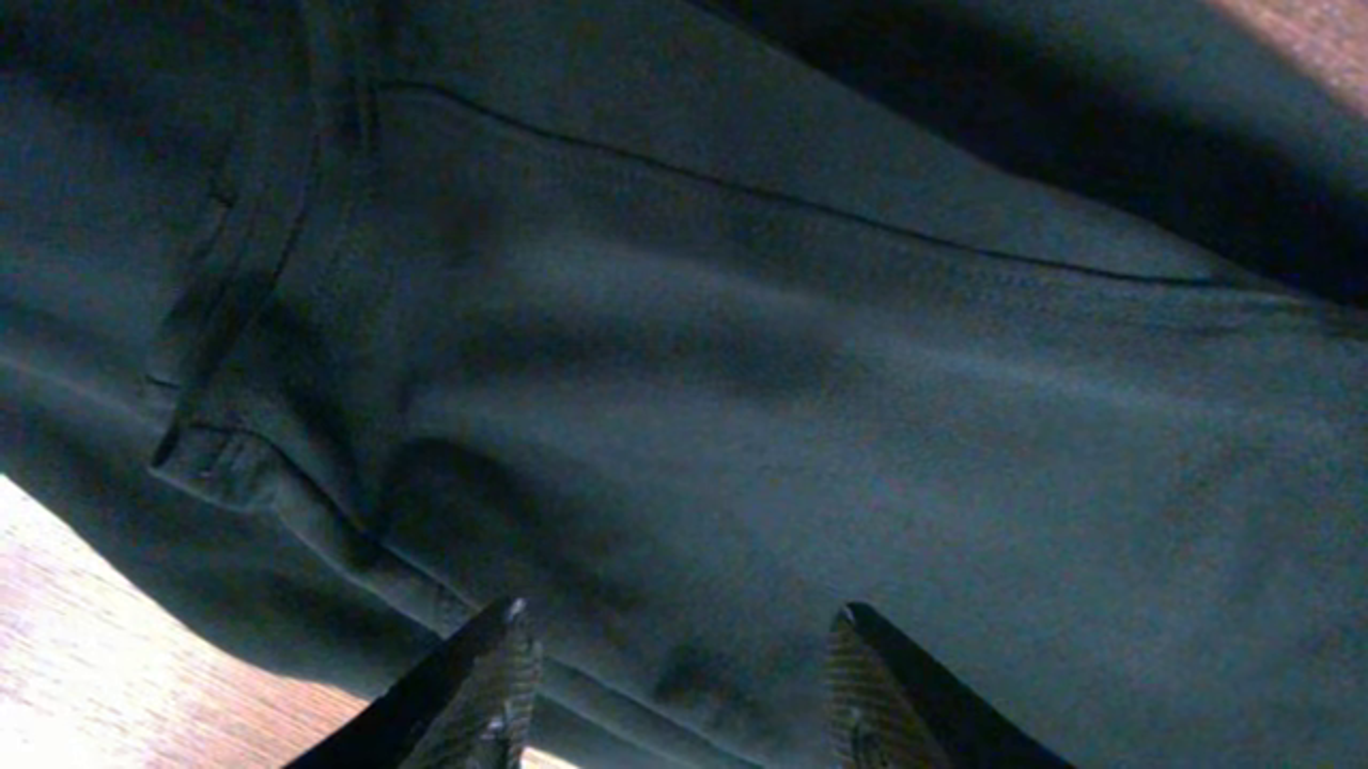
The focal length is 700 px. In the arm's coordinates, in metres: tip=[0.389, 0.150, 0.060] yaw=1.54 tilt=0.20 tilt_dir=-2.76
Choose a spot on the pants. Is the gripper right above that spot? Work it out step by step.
Pants: at (747, 364)
Going straight down, the gripper lands at: (701, 462)
Error right in the picture ≈ 0.009 m
Error up in the picture ≈ 0.023 m
Picture right, in the arm's axes = (cos(yaw), sin(yaw)) = (cos(1.54), sin(1.54)) = (0.031, 1.000)
Picture up, in the arm's axes = (-sin(yaw), cos(yaw)) = (-1.000, 0.031)
Move = error right · picture right + error up · picture up = 0.009 · (0.031, 1.000) + 0.023 · (-1.000, 0.031) = (-0.023, 0.010) m
Goal = tip + move = (0.389, 0.150) + (-0.023, 0.010) = (0.366, 0.160) m
Length of the move = √((-0.023)² + 0.010²) = 0.025 m
Lined up (within 0.02 m)? 0.025 ≥ 0.02, so no
